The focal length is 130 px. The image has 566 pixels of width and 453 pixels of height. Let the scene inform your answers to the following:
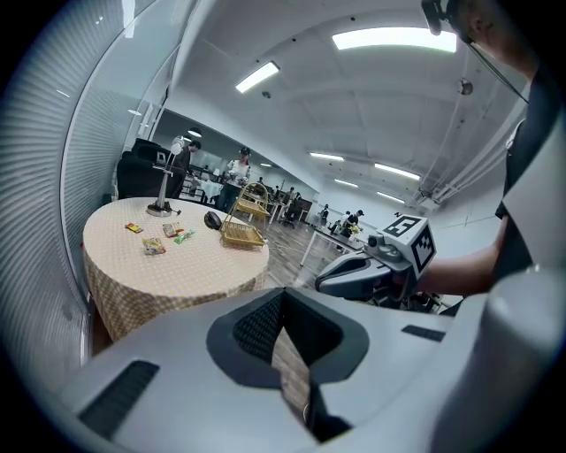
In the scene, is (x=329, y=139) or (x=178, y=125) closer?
(x=178, y=125)

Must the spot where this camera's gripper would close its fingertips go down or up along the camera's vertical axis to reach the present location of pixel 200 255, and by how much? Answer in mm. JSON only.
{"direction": "down", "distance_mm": 70}

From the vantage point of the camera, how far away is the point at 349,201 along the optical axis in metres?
5.515

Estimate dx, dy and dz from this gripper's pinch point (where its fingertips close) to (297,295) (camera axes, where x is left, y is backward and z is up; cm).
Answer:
(-0.4, 1.5, -0.1)

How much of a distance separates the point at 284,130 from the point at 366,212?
475.7 cm

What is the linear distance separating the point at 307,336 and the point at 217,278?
0.431m

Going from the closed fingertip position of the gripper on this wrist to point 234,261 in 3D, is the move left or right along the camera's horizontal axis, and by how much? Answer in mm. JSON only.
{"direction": "left", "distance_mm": 214}

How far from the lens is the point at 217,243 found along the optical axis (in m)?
0.626

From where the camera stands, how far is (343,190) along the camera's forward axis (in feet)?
18.356

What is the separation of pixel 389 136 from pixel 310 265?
3.887 metres

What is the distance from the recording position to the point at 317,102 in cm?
263.8

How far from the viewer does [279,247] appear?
3.010 metres

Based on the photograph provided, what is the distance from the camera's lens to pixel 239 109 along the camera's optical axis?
3.040 meters

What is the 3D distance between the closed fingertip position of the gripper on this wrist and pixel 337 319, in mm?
58

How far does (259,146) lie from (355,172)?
13.504 feet

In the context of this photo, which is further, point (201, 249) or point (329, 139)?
point (329, 139)

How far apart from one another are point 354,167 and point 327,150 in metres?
1.320

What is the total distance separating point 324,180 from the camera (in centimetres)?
573.7

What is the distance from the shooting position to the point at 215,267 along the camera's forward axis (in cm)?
46.0

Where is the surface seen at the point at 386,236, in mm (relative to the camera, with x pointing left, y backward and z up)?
(-161, -174, -18)

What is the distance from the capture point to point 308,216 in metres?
5.655

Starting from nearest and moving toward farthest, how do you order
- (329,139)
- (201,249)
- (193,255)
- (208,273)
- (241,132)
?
(208,273)
(193,255)
(201,249)
(241,132)
(329,139)

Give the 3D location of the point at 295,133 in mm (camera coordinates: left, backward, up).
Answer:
(-480, -4218, 3284)

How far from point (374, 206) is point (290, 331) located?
21.834ft

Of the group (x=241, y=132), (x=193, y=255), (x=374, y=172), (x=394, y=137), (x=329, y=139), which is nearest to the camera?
(x=193, y=255)

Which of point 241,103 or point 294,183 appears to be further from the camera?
point 294,183

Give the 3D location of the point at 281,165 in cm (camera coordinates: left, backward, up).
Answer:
(2.7, -489.8, 227.6)
